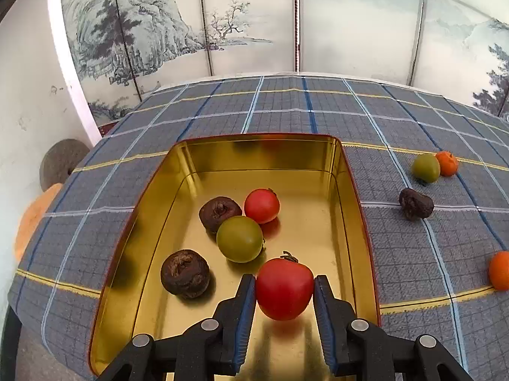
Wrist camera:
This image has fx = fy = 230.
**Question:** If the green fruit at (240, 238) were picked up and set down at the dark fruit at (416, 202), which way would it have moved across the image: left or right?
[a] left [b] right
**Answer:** b

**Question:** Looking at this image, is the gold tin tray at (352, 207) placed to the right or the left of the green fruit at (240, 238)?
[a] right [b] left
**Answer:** a

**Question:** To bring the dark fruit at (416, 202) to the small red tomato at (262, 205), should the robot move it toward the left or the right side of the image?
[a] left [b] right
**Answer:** a

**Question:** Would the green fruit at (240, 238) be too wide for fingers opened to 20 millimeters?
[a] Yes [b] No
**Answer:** a

